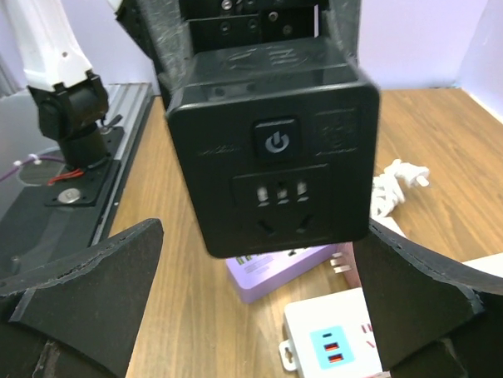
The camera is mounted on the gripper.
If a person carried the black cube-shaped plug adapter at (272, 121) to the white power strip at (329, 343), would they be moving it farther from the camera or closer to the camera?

farther

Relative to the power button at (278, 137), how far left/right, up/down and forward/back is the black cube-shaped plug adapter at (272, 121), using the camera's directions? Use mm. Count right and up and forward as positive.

-2, 4, -2

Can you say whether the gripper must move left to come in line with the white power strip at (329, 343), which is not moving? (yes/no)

no

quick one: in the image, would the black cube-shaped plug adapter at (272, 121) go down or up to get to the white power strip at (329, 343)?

down

